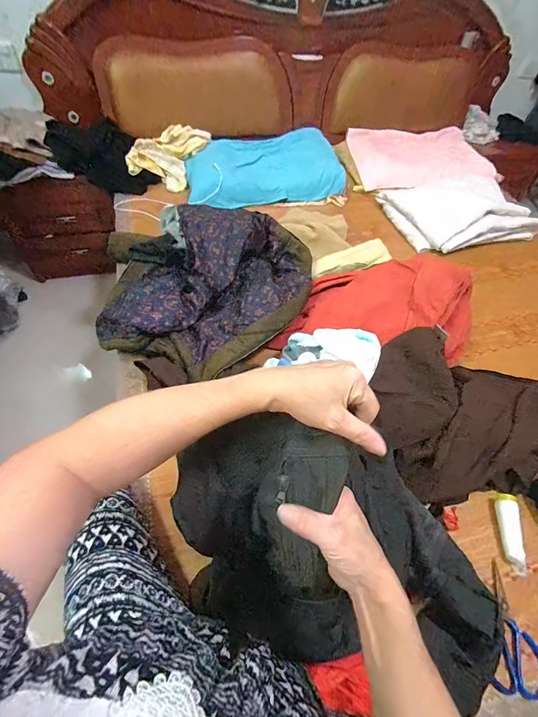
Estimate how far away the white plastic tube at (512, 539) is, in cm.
67.7
